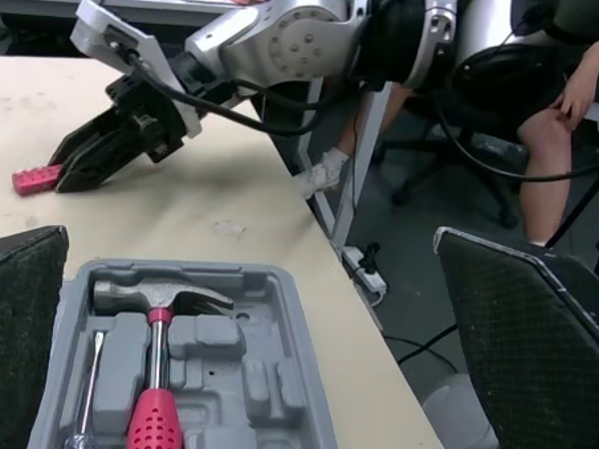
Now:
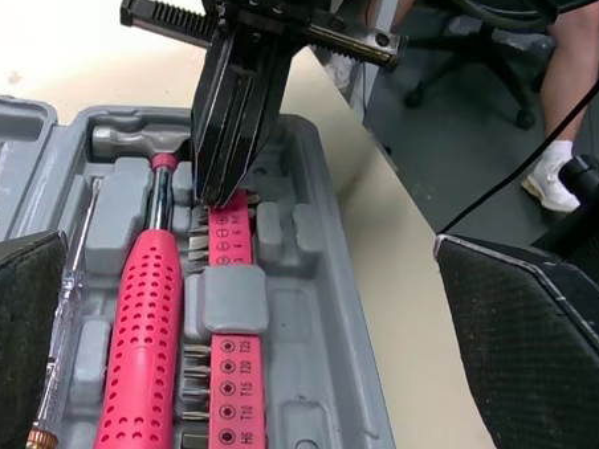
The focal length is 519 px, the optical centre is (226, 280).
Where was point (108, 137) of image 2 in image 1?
[107, 290]
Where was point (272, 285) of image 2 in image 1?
[261, 438]
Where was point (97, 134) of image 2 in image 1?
[98, 288]
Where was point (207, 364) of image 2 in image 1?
out of view
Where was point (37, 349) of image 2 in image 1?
on the gripper
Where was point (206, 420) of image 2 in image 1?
out of view
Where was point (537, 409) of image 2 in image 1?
on the gripper
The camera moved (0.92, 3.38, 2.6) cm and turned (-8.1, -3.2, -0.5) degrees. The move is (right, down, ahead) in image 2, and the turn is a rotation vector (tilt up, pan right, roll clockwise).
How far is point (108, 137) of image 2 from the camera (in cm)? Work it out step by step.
Same point in image 1: (107, 290)
Lens distortion: small
With the camera's turn undone = (107, 290) rotated by (8.1, 3.2, 0.5) degrees = (137, 216)
Disparity in y = 216 − 137 = 79 px
Pixels from centre = 216 − 280 = -64 px
Depth = (focal length × move down − pixels from centre × move ahead) / disparity = (519 × 3.38 − (-64) × 2.6) / 79 = (1754.22 − (-166.4)) / 79 = 1920.62 / 79 = 24.3 cm
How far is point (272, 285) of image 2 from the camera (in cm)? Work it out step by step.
Same point in image 1: (261, 438)
Lens distortion: small
With the camera's turn undone = (261, 438) rotated by (8.1, 3.2, 0.5) degrees = (288, 362)
Disparity in y = 362 − 285 = 77 px
Pixels from centre = 362 − 280 = 82 px
Depth = (focal length × move down − pixels from centre × move ahead) / disparity = (519 × 3.38 − 82 × 2.6) / 77 = (1754.22 − 213.2) / 77 = 1541.02 / 77 = 20.0 cm
